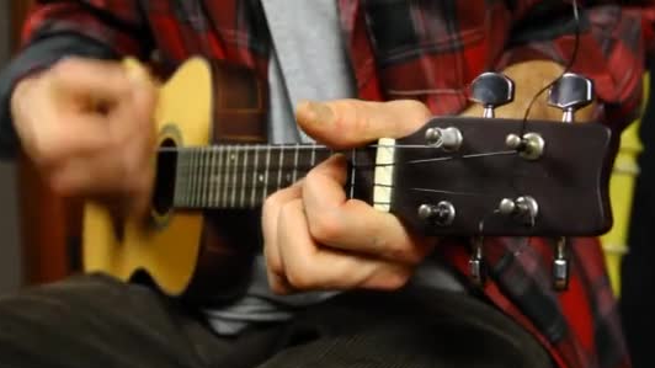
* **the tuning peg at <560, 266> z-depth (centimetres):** 64.6
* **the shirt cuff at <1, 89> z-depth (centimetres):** 102.5
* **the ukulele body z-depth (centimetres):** 94.3
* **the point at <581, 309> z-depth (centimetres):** 82.1
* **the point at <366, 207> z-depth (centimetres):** 67.7
